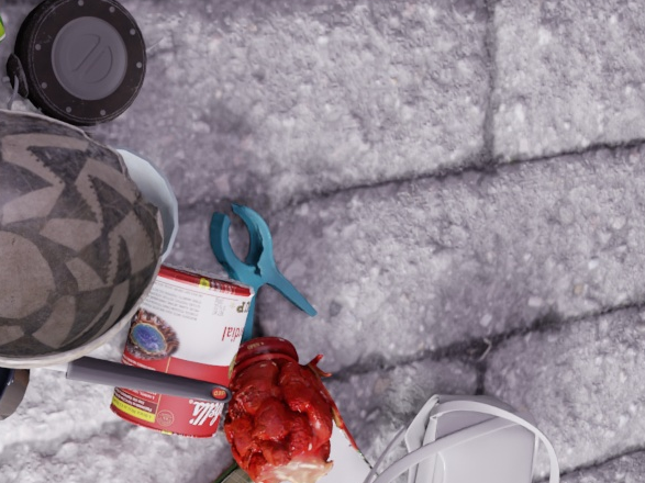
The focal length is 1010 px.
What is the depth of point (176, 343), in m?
0.727
